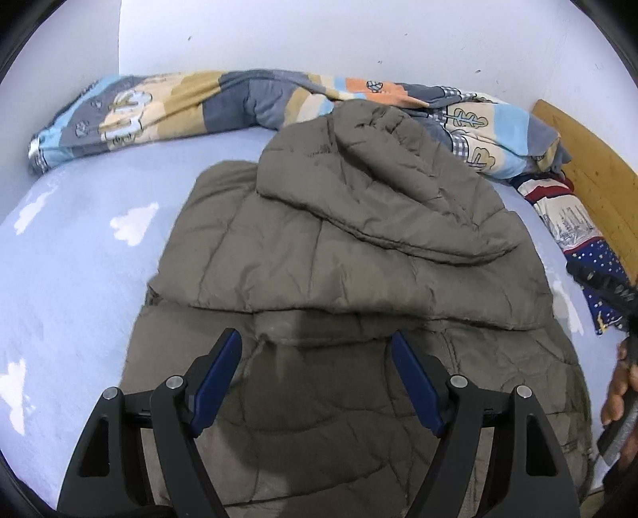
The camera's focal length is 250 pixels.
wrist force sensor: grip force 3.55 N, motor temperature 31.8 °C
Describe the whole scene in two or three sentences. A padded, quilted garment or cloth lies partly folded on a bed with a cloud-print sheet, and a patterned blanket is bunched along the far side by a pale wall. Two dark gripper jaws reach in from the bottom of the view. At the right edge, part of a hand is holding a dark device.
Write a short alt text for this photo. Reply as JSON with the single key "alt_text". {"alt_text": "Robot gripper jaws over a folded padded item on a bed, with a patterned blanket behind it"}
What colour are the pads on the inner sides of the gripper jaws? Dark blue
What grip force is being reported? 3.55 N
Tell me the distance from the camera to the olive-brown padded jacket located at (359, 259). Report lengths in meters. approx. 0.158 metres
Looking at this photo, is the point at (310, 152) or the point at (369, 289) farther from where the picture was taken? the point at (310, 152)
Find the distance between the patterned quilt located at (239, 104) and the camera. Report lengths in meters. approx. 0.411 metres
